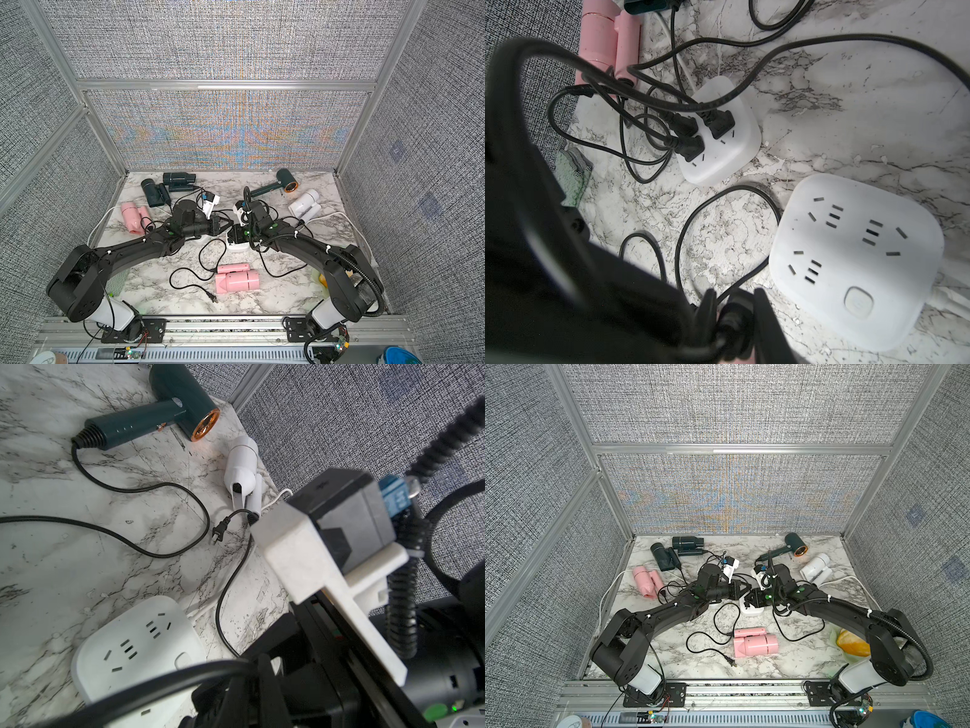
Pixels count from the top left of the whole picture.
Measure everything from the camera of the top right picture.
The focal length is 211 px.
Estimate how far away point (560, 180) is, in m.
0.442
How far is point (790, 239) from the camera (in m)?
0.169
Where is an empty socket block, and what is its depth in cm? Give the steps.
Pixel: (867, 286)
Edges: (848, 341), (901, 197)
Apparent size = √((901 - 848)² + (341 - 197)²) = 153 px
True size ≈ 9.7 cm
Distance from the camera = focal length · true size / apparent size = 211 · 9.7 / 153 = 13.4 cm
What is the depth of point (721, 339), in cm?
7.8
